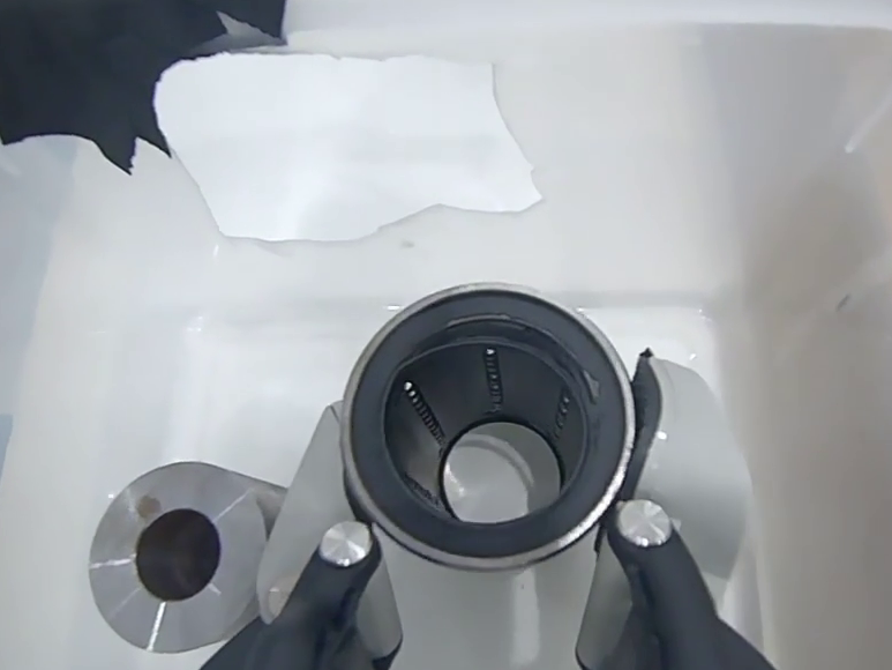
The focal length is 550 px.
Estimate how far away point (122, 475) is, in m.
0.164
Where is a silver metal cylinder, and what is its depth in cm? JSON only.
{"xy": [165, 556], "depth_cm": 11.4}
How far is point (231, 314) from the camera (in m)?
0.176
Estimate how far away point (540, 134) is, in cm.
10.9
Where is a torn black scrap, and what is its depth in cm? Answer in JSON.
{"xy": [84, 46], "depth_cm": 8.9}
